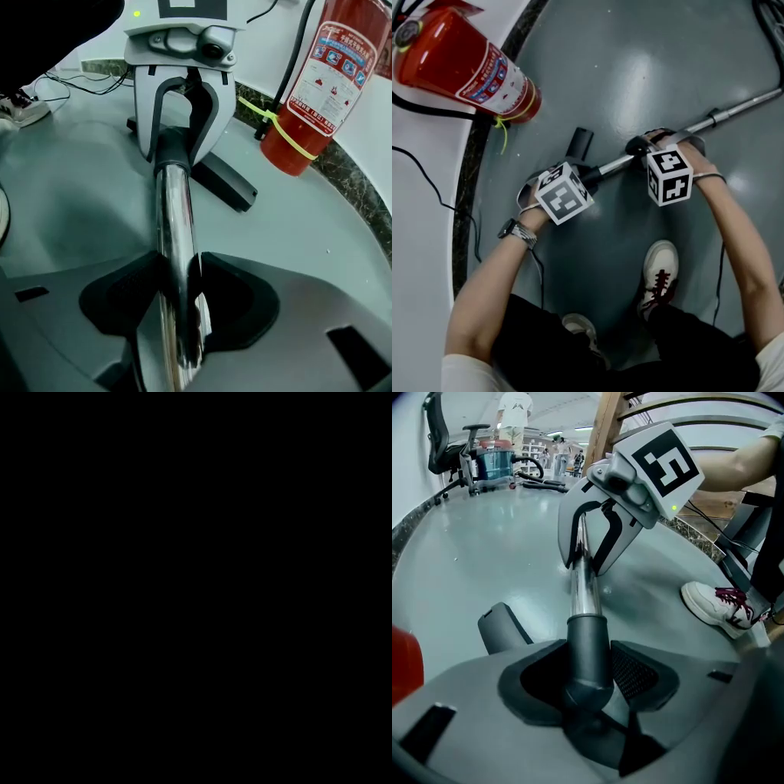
- What's the camera's distance to the chrome wand at column 175, row 216?
A. 15 centimeters
B. 11 centimeters
C. 7 centimeters
D. 22 centimeters
- B
- what is distance of the surface at column 286, row 175 to the camera
A. 16 centimeters
B. 27 centimeters
- B
- Could you estimate how far the surface at column 138, row 166 is from the camera?
A. 20 centimeters
B. 11 centimeters
C. 62 centimeters
D. 35 centimeters
- A
- How far back from the lens is the surface at column 296, row 121?
A. 37 centimeters
B. 21 centimeters
C. 11 centimeters
D. 6 centimeters
- B
- Compare the depth of the surface at column 198, row 141 and the surface at column 214, row 230. Which is farther?
A. the surface at column 198, row 141
B. the surface at column 214, row 230
- B
